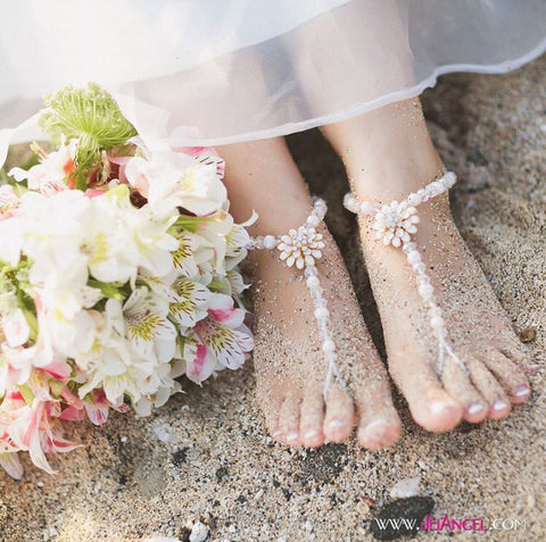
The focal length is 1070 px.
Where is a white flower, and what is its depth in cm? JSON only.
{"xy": [176, 183], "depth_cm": 63.7}
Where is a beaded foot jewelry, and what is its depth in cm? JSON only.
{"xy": [304, 259], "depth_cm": 72.4}
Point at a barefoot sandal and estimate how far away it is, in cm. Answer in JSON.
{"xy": [400, 235], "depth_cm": 71.0}
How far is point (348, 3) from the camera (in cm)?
68.0
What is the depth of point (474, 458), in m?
0.658
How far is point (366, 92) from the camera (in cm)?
68.6
